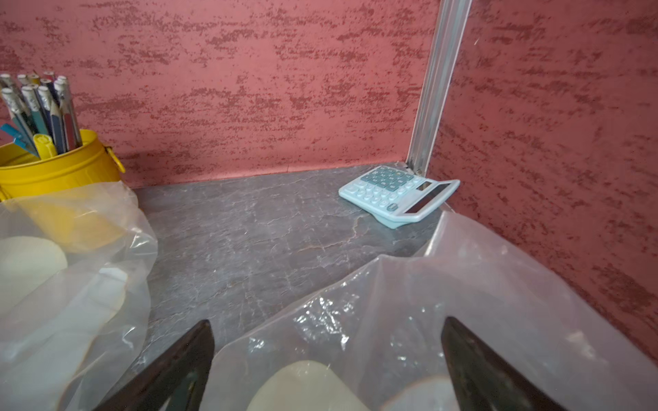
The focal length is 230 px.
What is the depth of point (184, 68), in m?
0.348
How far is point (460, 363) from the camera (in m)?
0.082
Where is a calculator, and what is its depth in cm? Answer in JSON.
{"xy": [398, 196], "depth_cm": 34.4}
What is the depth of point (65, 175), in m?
0.248
